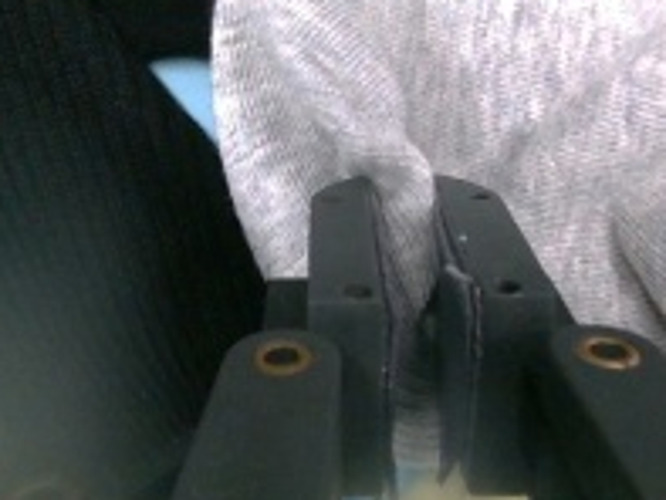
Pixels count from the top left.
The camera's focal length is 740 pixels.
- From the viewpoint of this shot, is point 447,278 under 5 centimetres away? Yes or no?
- No
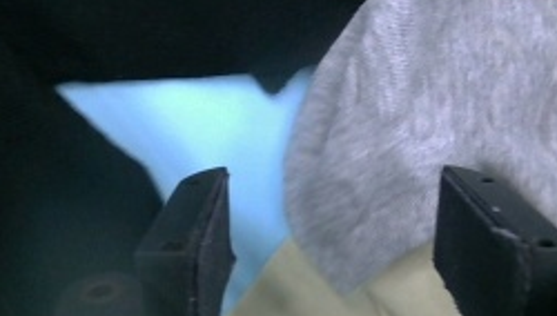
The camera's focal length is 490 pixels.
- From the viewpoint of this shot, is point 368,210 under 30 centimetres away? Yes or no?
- Yes
